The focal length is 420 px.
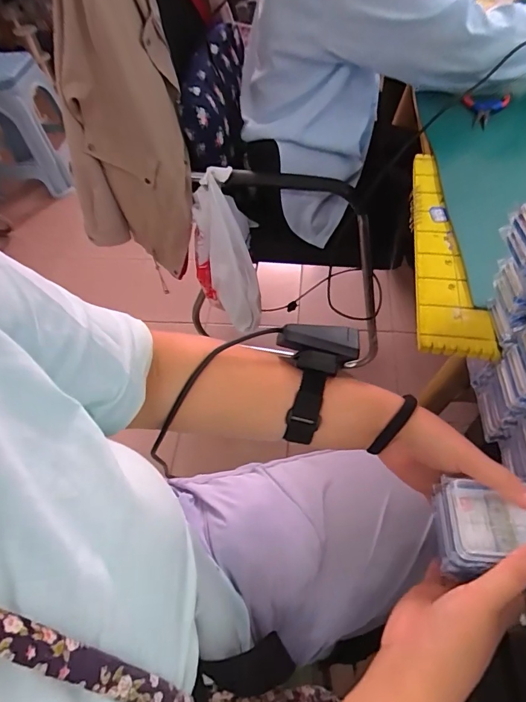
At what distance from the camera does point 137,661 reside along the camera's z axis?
21.4 cm

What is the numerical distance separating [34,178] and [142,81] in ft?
5.655

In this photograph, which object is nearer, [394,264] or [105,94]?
[105,94]

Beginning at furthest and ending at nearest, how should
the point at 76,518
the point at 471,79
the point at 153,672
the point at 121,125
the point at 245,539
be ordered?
the point at 121,125, the point at 471,79, the point at 245,539, the point at 153,672, the point at 76,518

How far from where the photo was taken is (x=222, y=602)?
37.5 centimetres

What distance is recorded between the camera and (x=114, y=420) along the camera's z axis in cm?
30.2

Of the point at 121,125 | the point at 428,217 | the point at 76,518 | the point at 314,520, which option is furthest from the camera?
the point at 121,125

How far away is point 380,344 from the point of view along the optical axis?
139.7 cm

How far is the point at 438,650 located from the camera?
268 mm

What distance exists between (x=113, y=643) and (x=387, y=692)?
0.175 metres

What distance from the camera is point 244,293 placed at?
40.28 inches

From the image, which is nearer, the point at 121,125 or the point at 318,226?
the point at 121,125

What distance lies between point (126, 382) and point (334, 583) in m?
0.308

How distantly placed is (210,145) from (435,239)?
64.3 centimetres

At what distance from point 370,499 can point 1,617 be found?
0.356 m

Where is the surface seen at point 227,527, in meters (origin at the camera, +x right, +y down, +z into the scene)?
(-0.035, 0.174, 0.423)

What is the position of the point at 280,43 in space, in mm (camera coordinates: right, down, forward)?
(35, -629, 844)

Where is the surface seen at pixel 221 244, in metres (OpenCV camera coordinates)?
(-0.096, -0.244, 0.963)

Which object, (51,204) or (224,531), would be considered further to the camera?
(51,204)

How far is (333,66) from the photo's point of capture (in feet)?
2.674

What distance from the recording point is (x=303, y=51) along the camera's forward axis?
81.8 centimetres

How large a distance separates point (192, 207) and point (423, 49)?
1.777 ft

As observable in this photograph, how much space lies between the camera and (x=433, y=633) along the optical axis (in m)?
0.276
